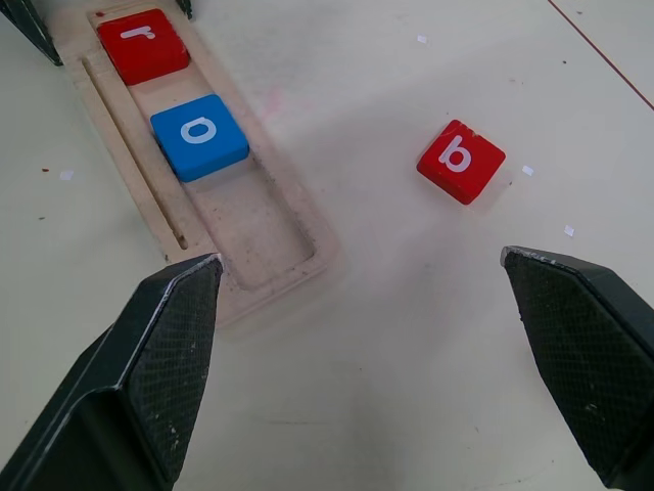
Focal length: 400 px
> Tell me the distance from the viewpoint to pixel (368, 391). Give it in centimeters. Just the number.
14.7
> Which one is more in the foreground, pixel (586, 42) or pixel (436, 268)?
pixel (436, 268)
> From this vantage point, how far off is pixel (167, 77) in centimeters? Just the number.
18.8
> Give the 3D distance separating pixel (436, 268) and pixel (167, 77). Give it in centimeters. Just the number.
15.1
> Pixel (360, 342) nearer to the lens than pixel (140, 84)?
yep
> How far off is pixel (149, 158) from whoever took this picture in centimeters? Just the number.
16.8
